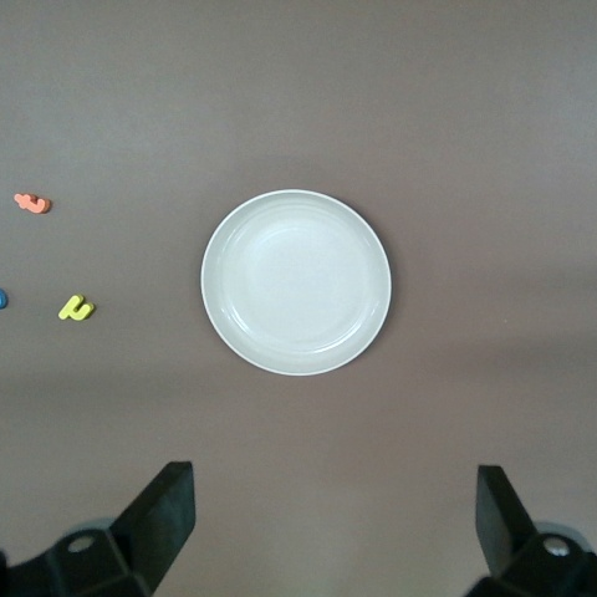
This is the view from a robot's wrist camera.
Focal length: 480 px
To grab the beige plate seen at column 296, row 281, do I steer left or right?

Left.

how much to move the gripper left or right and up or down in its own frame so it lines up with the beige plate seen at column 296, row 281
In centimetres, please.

Left: 6.6 cm / up: 3.8 cm.

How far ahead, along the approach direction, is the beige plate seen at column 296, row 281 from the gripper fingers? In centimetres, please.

~36.3 cm.

